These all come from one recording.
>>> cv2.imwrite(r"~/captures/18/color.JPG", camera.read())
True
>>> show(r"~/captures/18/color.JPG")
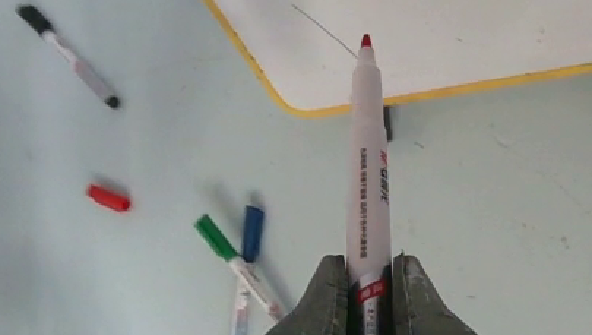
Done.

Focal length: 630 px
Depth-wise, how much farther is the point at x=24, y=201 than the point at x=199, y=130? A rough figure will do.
113 millimeters.
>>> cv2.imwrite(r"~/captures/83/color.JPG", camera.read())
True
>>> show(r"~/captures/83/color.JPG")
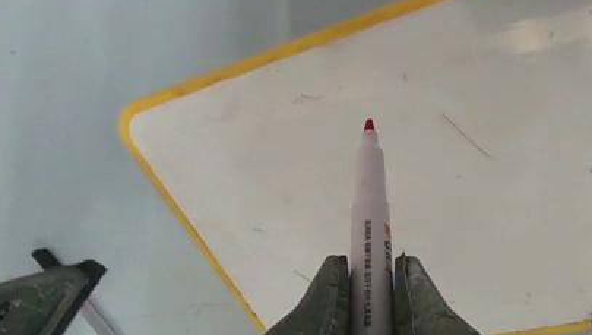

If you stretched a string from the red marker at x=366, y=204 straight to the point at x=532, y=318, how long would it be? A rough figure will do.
242 millimeters.
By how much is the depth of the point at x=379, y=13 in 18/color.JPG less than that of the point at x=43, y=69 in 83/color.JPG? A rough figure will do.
349 millimeters.
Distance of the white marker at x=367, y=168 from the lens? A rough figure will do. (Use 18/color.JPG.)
155 millimeters.
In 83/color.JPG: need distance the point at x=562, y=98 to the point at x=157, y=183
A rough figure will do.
224 millimeters.
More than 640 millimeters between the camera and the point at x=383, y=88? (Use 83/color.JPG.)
No.
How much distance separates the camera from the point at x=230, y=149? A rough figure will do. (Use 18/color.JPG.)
488 millimeters.
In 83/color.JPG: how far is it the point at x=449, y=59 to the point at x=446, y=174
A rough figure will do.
62 millimeters.
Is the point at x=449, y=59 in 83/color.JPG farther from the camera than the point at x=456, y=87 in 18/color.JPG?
No.
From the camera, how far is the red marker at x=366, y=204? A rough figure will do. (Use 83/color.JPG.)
147 millimeters.
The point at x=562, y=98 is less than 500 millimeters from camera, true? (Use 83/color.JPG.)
Yes.
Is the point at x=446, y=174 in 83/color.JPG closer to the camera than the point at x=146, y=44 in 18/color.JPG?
Yes.
